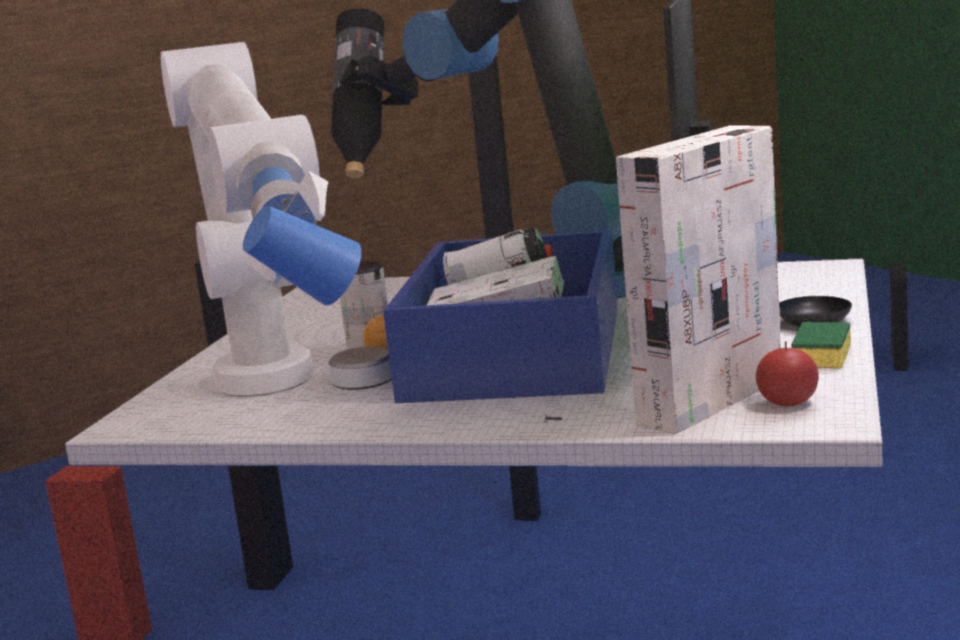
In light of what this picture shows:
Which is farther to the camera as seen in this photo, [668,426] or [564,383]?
[564,383]

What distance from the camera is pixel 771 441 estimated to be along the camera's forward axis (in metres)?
1.35

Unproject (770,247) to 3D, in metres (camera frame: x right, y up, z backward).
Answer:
(0.335, 0.084, -1.485)

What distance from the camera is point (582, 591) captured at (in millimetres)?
2899

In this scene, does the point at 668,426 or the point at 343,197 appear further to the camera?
the point at 343,197

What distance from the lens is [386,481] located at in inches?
143.62

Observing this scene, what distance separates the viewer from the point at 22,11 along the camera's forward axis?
3847mm

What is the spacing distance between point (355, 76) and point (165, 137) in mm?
2111

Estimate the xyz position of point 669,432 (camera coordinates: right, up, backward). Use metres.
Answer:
(0.207, -0.123, -1.406)

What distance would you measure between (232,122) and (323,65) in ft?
9.69

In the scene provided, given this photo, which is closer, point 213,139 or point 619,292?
point 213,139

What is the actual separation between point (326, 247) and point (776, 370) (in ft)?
1.69

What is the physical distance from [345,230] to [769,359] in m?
3.25

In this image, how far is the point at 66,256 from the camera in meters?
4.04

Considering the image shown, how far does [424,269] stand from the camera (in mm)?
1759

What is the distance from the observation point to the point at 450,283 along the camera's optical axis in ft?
5.68

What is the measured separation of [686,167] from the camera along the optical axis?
4.445 ft
